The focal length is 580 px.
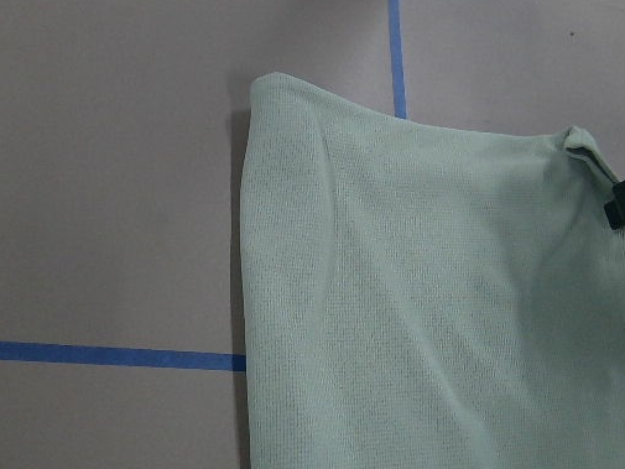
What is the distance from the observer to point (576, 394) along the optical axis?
40.8cm

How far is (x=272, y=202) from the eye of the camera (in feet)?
1.278

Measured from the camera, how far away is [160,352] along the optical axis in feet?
1.084

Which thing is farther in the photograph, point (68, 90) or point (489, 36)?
point (489, 36)

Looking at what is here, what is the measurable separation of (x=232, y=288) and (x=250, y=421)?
8.1 centimetres

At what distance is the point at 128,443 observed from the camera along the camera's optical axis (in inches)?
12.09

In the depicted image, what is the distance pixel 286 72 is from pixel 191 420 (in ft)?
0.846

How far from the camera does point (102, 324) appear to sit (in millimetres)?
325

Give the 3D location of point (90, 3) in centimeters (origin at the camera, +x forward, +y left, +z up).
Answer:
(40.3, 15.5, 16.2)

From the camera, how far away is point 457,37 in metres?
0.506

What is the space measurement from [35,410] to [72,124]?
0.580ft

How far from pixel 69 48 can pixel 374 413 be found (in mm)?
311

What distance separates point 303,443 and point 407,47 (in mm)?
326

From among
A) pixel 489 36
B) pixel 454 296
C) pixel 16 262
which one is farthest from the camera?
pixel 489 36

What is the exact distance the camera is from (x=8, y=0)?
0.383m

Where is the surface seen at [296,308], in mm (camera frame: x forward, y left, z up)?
(362, 10, -47)

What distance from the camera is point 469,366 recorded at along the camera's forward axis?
0.390 m

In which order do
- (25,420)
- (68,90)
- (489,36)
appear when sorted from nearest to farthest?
(25,420), (68,90), (489,36)

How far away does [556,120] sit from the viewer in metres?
0.508

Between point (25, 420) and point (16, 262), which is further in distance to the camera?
point (16, 262)

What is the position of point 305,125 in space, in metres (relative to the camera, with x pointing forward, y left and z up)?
(0.412, 0.005, 0.077)
